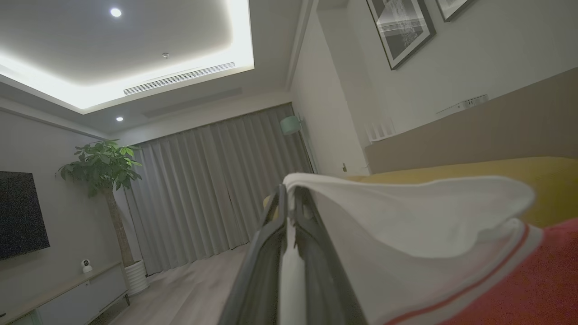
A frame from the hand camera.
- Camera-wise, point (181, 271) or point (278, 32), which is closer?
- point (278, 32)
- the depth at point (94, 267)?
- approximately 7.8 feet
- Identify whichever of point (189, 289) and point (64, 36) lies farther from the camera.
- point (189, 289)
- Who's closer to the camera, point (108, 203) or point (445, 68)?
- point (445, 68)
